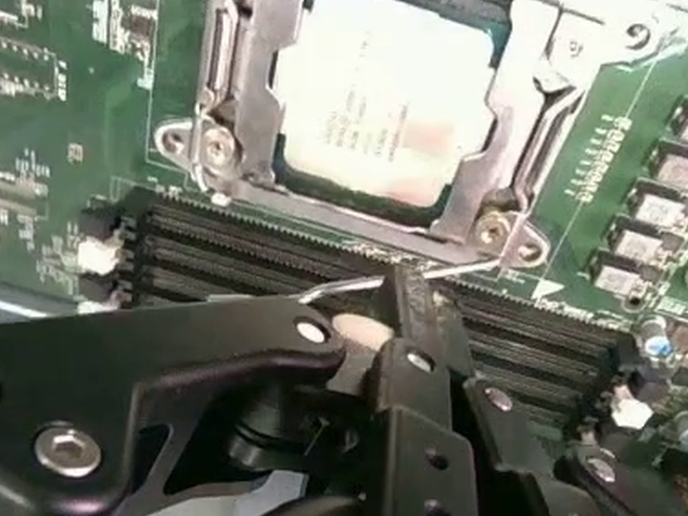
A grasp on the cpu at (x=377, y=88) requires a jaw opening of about 0.05 metres.
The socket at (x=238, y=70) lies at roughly 0.16 metres from the camera.
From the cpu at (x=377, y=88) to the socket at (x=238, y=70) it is 0.03 metres.
